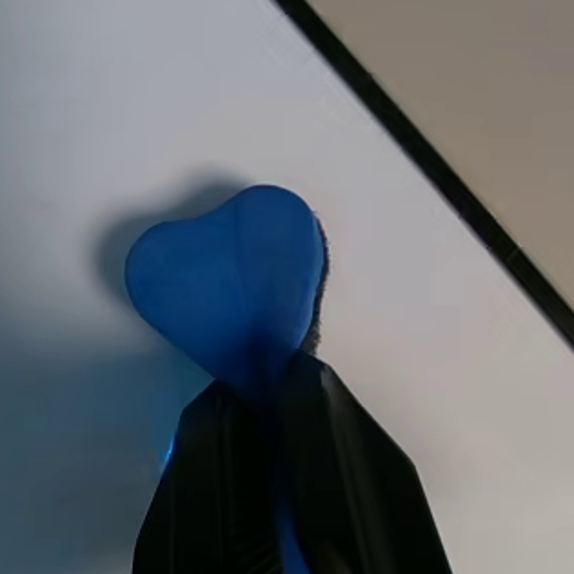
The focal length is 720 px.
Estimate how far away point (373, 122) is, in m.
0.152
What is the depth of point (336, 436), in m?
0.098
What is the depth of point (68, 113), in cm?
15.6
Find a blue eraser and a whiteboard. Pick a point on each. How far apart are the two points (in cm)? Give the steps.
Blue eraser: pixel (229, 277), depth ≈ 12.9 cm
Whiteboard: pixel (2, 445), depth ≈ 16.2 cm
Difference in the image plane ≈ 6.3 cm
Depth difference = 16.2 − 12.9 = 3.3 cm
Total distance = √(difference in the image plane² + depth difference²) = √(6.3² + 3.3²) = 7.1 cm
